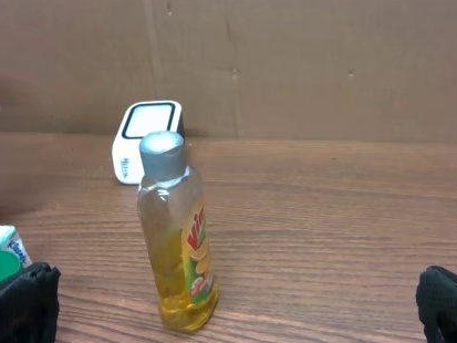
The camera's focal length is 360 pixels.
the bottle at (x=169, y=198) forward separation from the fingertips along the gripper's pointing direction - 141 mm.
the bottle horizontal side vs hand - Left.
